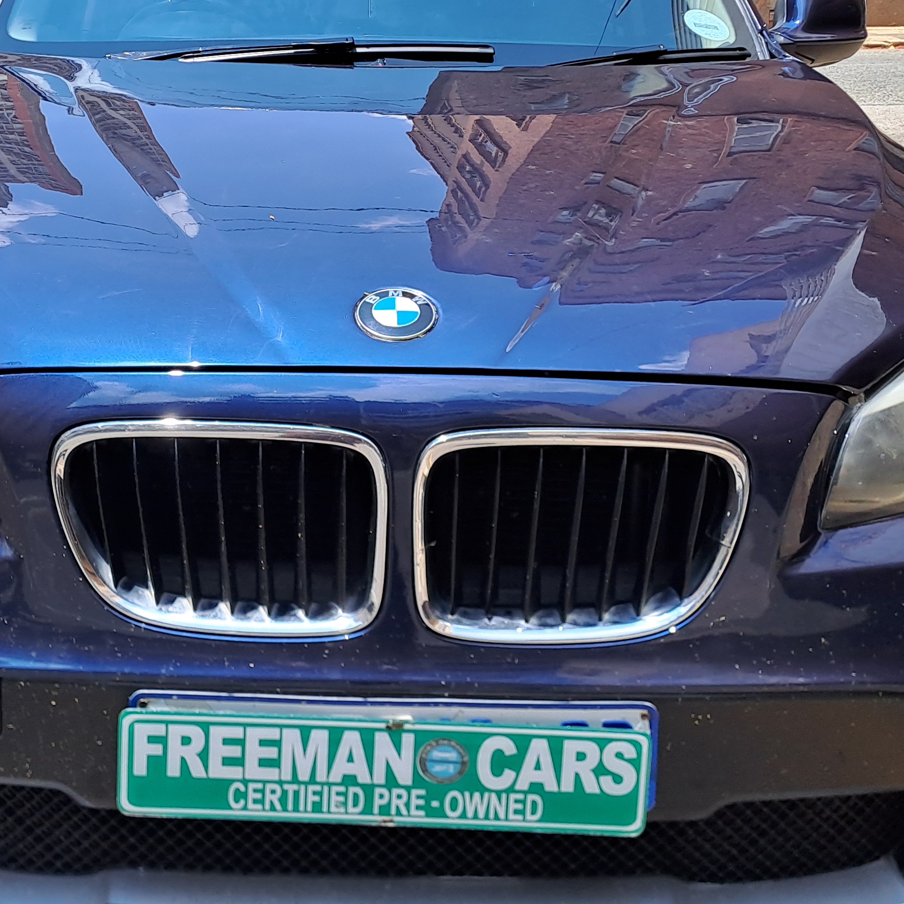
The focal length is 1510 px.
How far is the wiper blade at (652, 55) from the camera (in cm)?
274.0
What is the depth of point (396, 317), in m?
1.504
